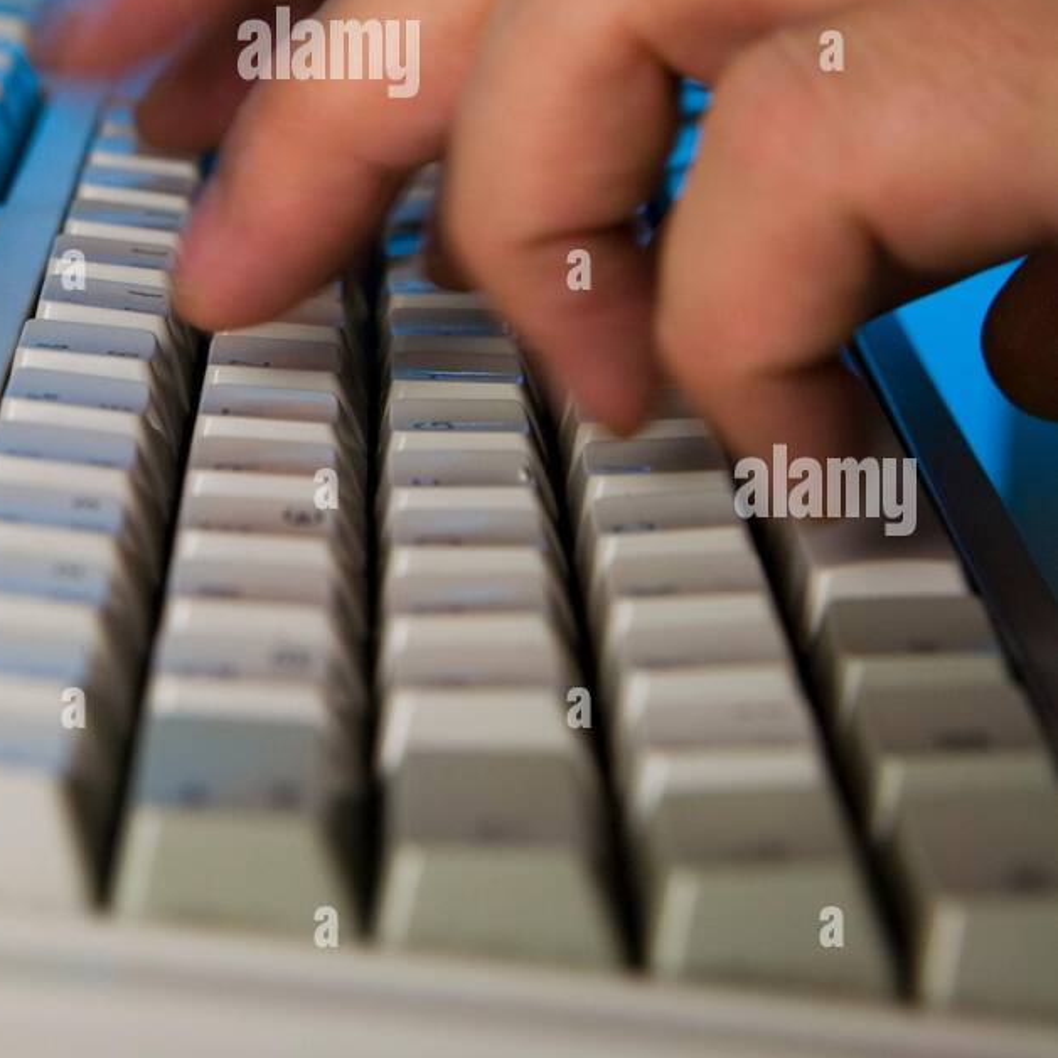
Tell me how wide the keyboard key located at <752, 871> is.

0.018 metres

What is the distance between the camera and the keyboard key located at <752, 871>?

0.239 metres

